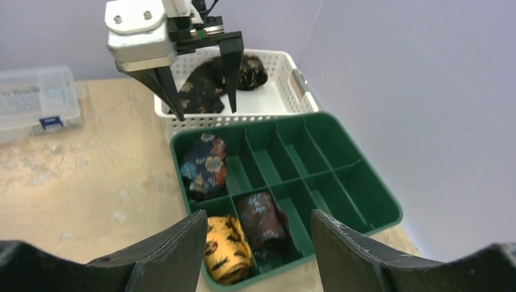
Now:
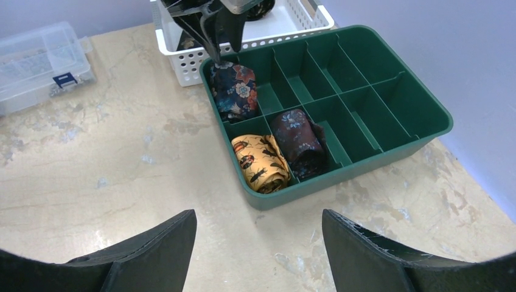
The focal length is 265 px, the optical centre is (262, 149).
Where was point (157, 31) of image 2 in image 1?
hidden
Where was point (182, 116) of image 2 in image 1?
[164, 174]
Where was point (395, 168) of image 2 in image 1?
hidden
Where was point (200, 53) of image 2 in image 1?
[192, 119]
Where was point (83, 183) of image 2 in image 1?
[42, 235]
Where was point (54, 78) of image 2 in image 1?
[40, 120]
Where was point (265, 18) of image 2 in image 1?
[257, 90]
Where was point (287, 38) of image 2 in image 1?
[275, 117]
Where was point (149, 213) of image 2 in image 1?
hidden
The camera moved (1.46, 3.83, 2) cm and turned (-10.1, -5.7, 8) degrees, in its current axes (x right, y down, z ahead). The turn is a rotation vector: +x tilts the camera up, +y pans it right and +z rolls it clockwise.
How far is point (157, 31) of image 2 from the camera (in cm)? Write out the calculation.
In image 1: hidden, so can't triangulate
Depth by eye ≈ 41.9 cm
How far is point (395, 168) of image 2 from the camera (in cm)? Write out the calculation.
In image 1: hidden, so can't triangulate
Depth by eye ≈ 41.3 cm
